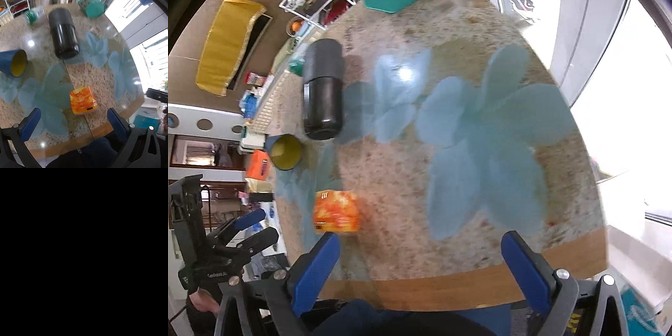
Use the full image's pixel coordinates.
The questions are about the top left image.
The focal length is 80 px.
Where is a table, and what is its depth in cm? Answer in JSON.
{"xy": [102, 82], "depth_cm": 24.1}
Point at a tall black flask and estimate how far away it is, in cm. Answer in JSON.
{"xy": [64, 34], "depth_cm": 16.2}
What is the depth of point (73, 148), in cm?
21.0
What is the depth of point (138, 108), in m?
0.27
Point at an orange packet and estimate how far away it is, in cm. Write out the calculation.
Location: (83, 102)
Opposite edges: (79, 88), (85, 112)
Size in the image = √((85 − 79)² + (112 − 88)²) = 25 px
Actual size ≈ 5.5 cm
Depth = focal length × actual size ÷ size in the image = 80 × 5.5 ÷ 25 = 17.6 cm
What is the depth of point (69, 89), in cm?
22.1
